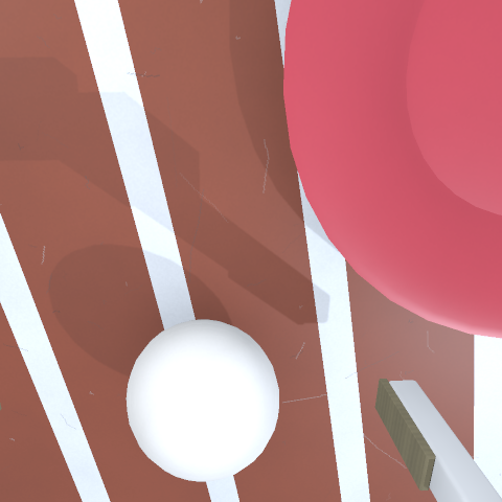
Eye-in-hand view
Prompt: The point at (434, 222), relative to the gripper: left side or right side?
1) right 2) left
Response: 1

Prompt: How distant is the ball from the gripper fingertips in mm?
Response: 20 mm

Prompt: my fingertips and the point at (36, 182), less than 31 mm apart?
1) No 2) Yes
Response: 1

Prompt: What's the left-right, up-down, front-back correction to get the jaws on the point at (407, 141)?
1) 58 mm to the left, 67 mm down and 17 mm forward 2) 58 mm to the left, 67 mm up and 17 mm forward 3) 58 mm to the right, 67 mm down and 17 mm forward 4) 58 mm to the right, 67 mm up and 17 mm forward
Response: 4

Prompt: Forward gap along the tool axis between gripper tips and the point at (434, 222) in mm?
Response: 14 mm

